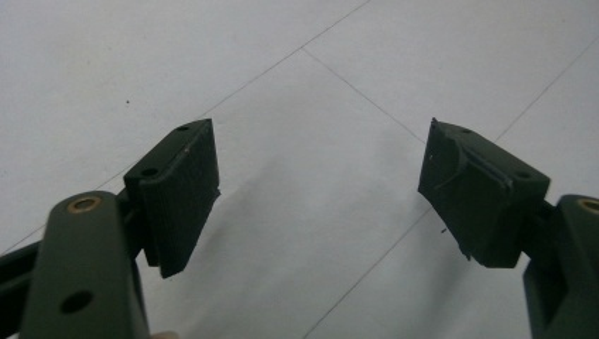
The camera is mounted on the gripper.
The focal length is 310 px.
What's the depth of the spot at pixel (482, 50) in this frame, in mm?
It's about 150 mm away.

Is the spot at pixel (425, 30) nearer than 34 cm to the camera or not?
yep

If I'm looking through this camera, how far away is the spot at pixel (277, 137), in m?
It's roughly 0.133 m from the lens.

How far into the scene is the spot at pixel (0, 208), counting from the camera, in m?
0.124 m from the camera.

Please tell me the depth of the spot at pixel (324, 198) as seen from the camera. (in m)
It's roughly 0.121 m from the lens.

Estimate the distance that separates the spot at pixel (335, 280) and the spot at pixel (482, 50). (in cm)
About 13.1 cm.

